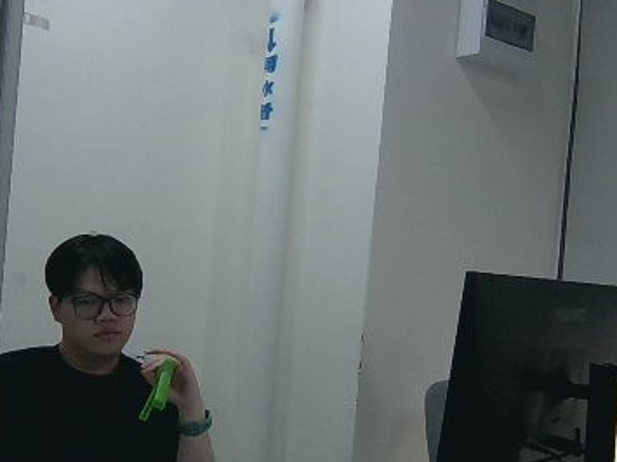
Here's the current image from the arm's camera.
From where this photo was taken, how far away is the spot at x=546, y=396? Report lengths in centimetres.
117.7 centimetres
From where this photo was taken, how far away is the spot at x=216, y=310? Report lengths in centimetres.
290.8 centimetres
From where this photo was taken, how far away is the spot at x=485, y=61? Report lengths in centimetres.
277.8 centimetres
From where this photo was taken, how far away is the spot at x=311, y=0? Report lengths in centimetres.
280.2 centimetres
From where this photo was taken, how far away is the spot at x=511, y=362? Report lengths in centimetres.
110.0 centimetres
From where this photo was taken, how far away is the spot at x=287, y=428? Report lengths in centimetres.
268.1 centimetres
